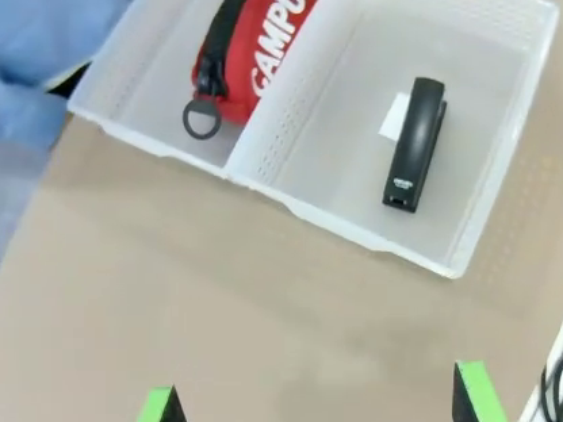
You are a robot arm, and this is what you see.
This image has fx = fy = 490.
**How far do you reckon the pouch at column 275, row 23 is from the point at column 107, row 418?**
The actual distance between the pouch at column 275, row 23 and the point at column 107, row 418 is close to 450 millimetres.

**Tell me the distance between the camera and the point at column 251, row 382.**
The camera's distance to the point at column 251, row 382 comes out to 446 millimetres.

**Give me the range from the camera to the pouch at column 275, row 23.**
From the viewpoint of this photo, the pouch at column 275, row 23 is 482 millimetres away.

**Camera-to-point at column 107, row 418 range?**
The point at column 107, row 418 appears at a camera distance of 469 millimetres.

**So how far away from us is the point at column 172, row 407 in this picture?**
The camera's distance to the point at column 172, row 407 comes out to 132 millimetres.

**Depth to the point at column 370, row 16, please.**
The distance between the lens and the point at column 370, row 16 is 516 millimetres.

